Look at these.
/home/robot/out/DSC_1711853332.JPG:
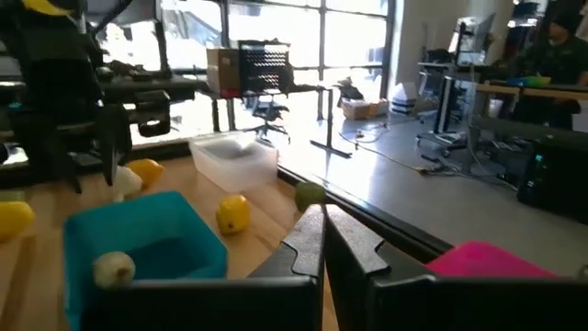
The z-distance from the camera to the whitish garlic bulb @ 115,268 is 302 mm.
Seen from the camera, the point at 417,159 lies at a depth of 3274 mm.
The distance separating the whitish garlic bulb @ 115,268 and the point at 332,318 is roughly 225 mm.
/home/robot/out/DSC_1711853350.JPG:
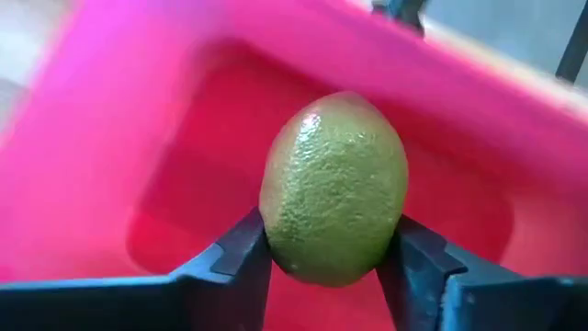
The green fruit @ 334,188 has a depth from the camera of 77 mm.
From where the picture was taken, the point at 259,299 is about 77 mm away.
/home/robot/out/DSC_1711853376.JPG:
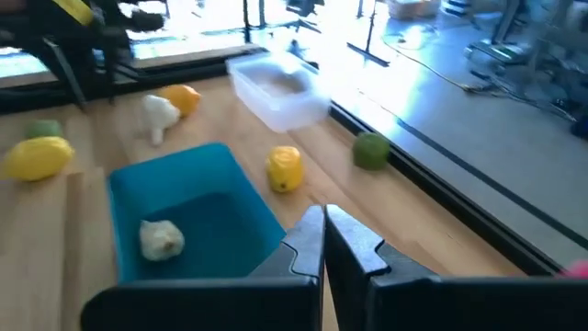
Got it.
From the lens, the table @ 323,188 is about 390 mm away.
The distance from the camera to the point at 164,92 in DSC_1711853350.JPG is 119 mm.
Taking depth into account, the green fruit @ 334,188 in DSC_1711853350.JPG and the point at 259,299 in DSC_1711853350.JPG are 35 mm apart.
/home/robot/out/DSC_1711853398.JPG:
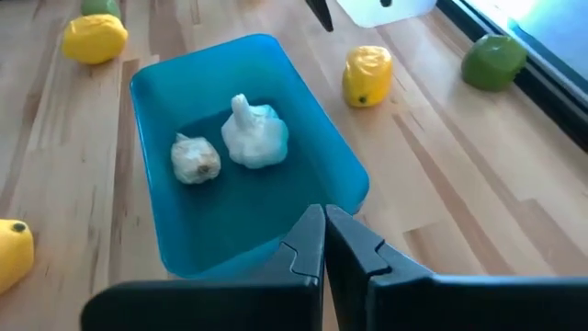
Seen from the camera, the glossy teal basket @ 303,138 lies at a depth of 267 mm.
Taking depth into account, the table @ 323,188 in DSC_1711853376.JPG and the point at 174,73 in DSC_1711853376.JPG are 428 mm apart.
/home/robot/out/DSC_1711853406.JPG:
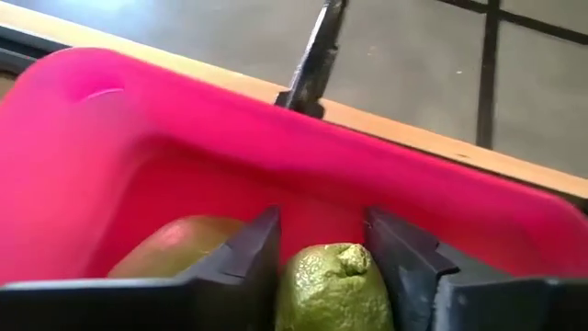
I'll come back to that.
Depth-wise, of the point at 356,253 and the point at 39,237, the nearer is the point at 356,253.
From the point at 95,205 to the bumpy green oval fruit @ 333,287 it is 111 mm.
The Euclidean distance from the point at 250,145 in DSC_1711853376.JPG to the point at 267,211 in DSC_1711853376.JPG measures 203 mm.
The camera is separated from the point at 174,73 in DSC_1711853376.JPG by 611 mm.
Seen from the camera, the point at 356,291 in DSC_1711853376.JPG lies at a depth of 67 mm.
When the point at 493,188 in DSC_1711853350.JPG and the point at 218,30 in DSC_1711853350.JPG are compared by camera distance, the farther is the point at 493,188 in DSC_1711853350.JPG.
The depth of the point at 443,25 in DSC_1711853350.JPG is 152 mm.
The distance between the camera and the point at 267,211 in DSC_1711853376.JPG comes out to 271 mm.
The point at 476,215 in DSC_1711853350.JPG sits 139 mm from the camera.
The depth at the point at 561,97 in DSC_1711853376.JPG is 2558 mm.
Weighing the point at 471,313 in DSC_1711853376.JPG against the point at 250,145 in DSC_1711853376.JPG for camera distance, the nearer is the point at 471,313 in DSC_1711853376.JPG.
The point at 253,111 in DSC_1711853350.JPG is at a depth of 137 mm.
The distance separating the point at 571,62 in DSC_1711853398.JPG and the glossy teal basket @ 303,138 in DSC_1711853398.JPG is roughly 304 mm.
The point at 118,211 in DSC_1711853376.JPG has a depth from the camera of 283 mm.
